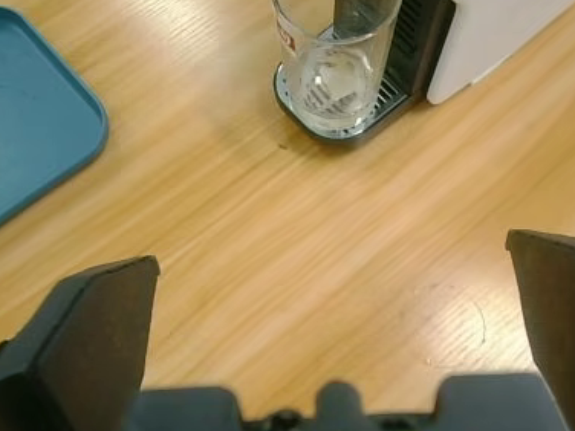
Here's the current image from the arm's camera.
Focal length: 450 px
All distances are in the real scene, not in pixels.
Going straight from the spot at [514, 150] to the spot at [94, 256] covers 0.32 m.
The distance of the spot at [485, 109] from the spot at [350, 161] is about 0.12 m.
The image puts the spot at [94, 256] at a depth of 0.33 m.
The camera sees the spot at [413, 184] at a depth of 0.34 m.
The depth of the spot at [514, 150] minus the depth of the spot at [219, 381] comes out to 0.06 m.
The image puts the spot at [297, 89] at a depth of 0.31 m.
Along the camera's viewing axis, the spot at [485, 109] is 0.37 m out.
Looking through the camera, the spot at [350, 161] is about 0.35 m away.
